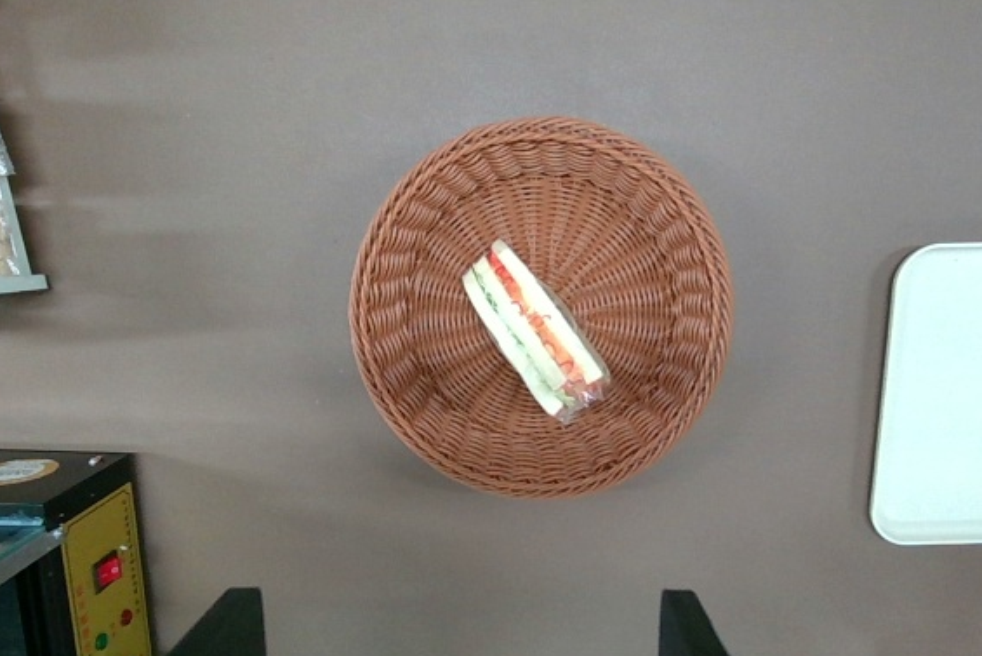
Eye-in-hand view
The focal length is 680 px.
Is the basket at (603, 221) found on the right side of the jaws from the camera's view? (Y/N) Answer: Y
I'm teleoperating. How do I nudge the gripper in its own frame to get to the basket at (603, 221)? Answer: 83 millimetres right, 117 millimetres up and 399 millimetres forward
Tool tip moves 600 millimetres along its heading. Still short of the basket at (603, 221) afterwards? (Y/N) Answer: N
